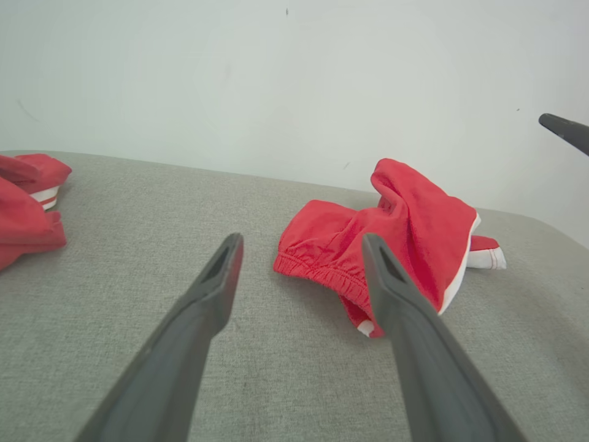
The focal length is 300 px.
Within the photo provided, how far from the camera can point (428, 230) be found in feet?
0.923

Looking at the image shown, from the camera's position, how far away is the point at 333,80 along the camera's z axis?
537mm

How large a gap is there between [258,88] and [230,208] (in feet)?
0.918

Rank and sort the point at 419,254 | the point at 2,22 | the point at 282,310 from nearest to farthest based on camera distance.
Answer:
the point at 282,310 < the point at 419,254 < the point at 2,22

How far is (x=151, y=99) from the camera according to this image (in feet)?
1.608

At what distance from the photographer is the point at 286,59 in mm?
502

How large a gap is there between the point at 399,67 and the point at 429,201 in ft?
1.215

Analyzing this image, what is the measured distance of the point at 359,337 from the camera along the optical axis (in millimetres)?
228

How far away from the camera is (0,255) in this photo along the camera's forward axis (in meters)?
0.195

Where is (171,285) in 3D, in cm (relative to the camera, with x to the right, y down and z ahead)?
(-9.3, 4.9, 23.0)

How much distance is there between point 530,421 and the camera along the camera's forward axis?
212 millimetres

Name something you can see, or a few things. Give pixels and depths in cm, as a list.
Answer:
- garment [404,226]: 28.2 cm

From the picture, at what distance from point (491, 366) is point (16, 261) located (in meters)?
0.375

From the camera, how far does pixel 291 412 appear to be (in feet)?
0.589

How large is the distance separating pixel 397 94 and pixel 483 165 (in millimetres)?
308

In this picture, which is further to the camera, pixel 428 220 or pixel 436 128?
pixel 436 128

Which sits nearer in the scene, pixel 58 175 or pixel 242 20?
pixel 58 175

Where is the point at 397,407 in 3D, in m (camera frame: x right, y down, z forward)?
(0.068, 0.123, 0.196)
